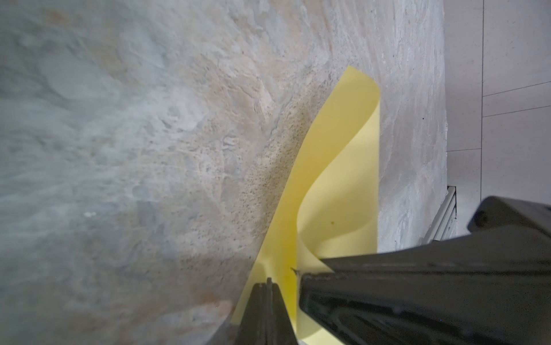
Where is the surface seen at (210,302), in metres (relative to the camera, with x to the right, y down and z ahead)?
(-0.024, 0.047, 0.079)

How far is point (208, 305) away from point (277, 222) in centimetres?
4.5

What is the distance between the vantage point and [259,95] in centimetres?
9.4

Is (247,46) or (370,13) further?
(370,13)

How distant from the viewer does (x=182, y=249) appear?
0.237ft

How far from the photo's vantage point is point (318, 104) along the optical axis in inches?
4.86

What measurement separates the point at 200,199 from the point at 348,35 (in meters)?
0.154

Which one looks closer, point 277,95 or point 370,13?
point 277,95

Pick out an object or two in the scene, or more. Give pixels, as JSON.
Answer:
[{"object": "square paper", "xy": [337, 185]}]

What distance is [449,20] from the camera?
36.8 centimetres

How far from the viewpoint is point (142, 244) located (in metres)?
0.065

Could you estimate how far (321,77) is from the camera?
124 millimetres

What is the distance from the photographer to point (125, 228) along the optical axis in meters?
0.062

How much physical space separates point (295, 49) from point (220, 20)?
0.046 metres

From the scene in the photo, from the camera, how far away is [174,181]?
7.1cm

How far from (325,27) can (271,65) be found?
5.9cm

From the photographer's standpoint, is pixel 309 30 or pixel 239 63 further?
pixel 309 30

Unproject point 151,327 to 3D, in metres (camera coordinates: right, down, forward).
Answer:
(-0.040, 0.047, 0.066)
